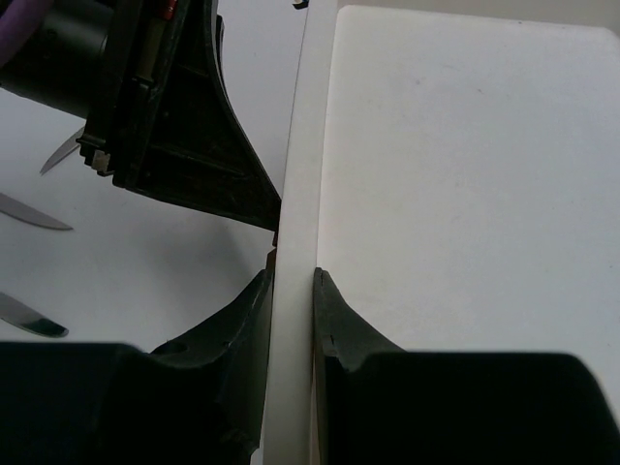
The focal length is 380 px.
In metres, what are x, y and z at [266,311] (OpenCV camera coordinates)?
(-0.012, 0.020, 0.103)

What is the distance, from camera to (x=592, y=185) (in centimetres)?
17.5

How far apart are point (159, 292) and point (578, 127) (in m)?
0.367

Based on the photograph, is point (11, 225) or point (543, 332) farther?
point (11, 225)

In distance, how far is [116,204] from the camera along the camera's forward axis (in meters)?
0.421

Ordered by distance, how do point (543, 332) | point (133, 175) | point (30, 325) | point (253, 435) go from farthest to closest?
point (30, 325), point (133, 175), point (543, 332), point (253, 435)

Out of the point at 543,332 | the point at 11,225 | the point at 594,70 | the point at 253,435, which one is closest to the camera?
the point at 253,435

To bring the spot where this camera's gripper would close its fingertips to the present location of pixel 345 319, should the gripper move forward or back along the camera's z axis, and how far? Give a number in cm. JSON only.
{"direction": "back", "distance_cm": 5.4}

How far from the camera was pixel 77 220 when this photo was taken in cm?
41.2

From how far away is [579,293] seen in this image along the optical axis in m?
0.157

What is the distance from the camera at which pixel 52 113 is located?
46.3cm

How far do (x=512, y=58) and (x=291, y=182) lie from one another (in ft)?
0.482

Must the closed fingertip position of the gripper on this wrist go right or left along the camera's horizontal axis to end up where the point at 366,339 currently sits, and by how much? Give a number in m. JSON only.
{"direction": "right", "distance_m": 0.019}

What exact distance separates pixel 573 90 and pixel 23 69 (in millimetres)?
266

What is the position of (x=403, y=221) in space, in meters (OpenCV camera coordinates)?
(0.041, -0.007, 0.166)

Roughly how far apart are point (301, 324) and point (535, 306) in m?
0.097

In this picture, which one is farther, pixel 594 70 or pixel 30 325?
pixel 30 325

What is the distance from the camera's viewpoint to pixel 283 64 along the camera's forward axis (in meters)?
0.512

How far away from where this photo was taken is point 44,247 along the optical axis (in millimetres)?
398

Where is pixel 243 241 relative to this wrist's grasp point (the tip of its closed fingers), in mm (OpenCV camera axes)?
(-66, -13, 262)

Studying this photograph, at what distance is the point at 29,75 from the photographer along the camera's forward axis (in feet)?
0.549

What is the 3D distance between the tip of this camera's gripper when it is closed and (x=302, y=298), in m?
0.012

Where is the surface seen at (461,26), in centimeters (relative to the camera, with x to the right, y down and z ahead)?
(8.5, -12.0, 21.2)

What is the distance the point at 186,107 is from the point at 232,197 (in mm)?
49

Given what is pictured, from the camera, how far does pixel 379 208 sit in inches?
6.58

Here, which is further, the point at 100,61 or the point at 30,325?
the point at 30,325

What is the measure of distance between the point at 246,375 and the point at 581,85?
22.5 centimetres
